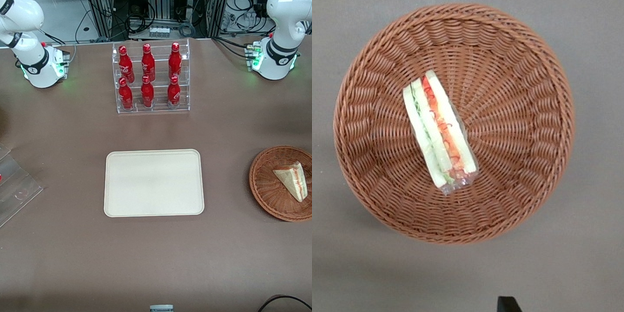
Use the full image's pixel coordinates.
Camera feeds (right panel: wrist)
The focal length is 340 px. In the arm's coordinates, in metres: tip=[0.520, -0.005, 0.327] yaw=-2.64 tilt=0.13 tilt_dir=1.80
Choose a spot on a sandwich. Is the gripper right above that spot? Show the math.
Sandwich: at (441, 132)
Spot straight below the gripper: (422, 166)
Offset right in the image ≈ 0.024 m
Offset up in the image ≈ 0.055 m
Image right, in the arm's axes = (cos(yaw), sin(yaw)) = (cos(-2.64), sin(-2.64)) = (-0.877, -0.481)
Image up, in the arm's axes = (-sin(yaw), cos(yaw)) = (0.481, -0.877)
Move = offset right × image right + offset up × image up = 0.024 × (-0.877, -0.481) + 0.055 × (0.481, -0.877) = (0.005, -0.060) m
New position = tip + move = (0.520, -0.005) + (0.005, -0.060) = (0.525, -0.065) m
Length of the move = √(0.005² + (-0.060)²) = 0.060 m
Lined up (within 0.02 m)? 0.060 ≥ 0.02, so no
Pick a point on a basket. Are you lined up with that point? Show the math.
Basket: at (373, 193)
Spot straight below the gripper: (422, 166)
Offset right in the image ≈ -0.066 m
Offset up in the image ≈ -0.031 m
Image right, in the arm's axes = (cos(yaw), sin(yaw)) = (cos(-2.64), sin(-2.64)) = (-0.877, -0.481)
Image up, in the arm's axes = (-sin(yaw), cos(yaw)) = (0.481, -0.877)
Move = offset right × image right + offset up × image up = -0.066 × (-0.877, -0.481) + (-0.031) × (0.481, -0.877) = (0.043, 0.059) m
New position = tip + move = (0.520, -0.005) + (0.043, 0.059) = (0.563, 0.054) m
Length of the move = √(0.043² + 0.059²) = 0.073 m
Lined up (within 0.02 m)? 0.073 ≥ 0.02, so no
